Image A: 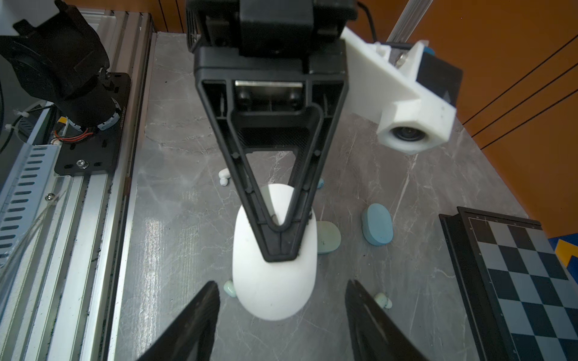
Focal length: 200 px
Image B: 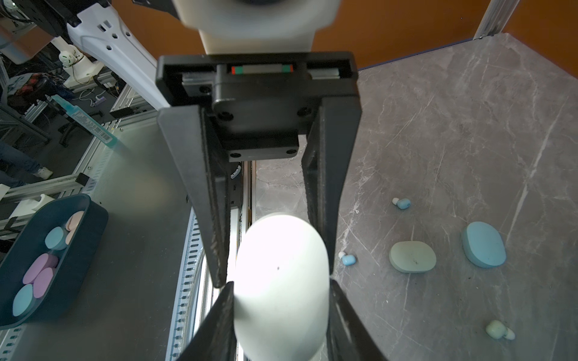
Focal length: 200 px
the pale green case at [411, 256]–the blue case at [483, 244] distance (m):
0.098
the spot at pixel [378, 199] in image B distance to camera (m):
0.379
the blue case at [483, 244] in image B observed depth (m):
0.286
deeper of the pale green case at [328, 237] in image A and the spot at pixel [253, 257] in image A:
pale green case at [328, 237] in image A
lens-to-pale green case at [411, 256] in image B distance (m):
0.297
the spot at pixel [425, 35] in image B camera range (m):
0.597
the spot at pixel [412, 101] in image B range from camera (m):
0.486
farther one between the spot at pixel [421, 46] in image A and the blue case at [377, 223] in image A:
blue case at [377, 223] in image A
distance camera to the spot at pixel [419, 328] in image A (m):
0.274
